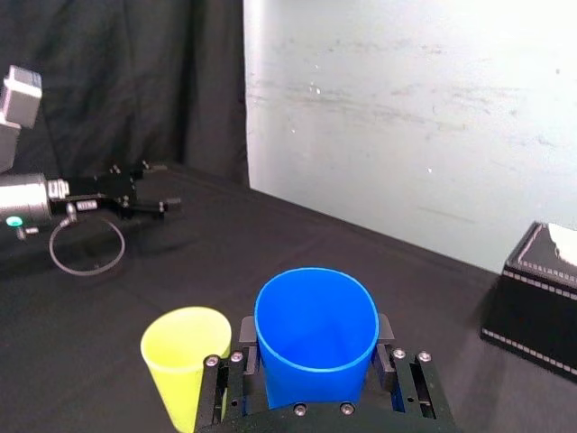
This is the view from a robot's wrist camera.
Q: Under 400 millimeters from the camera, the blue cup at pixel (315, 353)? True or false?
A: True.
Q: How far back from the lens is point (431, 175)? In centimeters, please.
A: That's 76.2 centimeters.
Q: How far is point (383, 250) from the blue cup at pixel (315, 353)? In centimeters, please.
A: The distance is about 35.7 centimeters.
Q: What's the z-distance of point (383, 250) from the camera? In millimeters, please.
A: Its depth is about 535 millimeters.
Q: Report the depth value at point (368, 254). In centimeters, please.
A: It's roughly 52.4 centimeters from the lens.
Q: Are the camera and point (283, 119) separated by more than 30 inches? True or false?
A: True.
